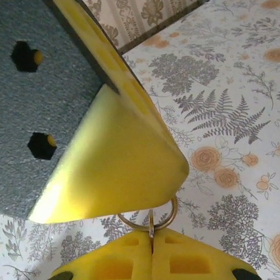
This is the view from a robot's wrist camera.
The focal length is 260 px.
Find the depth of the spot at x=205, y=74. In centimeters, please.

45.9

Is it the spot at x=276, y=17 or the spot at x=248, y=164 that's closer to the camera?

spot at x=248, y=164

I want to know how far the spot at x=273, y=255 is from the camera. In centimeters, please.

24.9

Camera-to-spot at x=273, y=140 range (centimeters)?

33.1

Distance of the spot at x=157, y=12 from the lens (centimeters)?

67.5

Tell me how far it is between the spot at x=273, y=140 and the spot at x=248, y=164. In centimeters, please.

4.9

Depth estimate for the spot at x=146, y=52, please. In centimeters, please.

57.4

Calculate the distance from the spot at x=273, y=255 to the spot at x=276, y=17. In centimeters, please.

45.6

